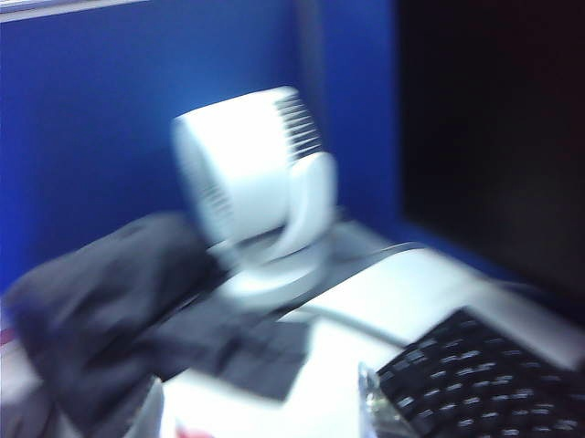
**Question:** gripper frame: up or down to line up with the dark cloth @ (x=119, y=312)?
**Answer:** Down

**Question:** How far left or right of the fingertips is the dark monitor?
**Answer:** Right: 143 mm

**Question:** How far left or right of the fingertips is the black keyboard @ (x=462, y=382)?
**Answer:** Right: 158 mm

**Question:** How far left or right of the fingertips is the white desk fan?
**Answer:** Left: 51 mm

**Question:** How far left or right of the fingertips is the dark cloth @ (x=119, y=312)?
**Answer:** Left: 198 mm

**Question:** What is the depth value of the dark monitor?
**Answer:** 299 mm

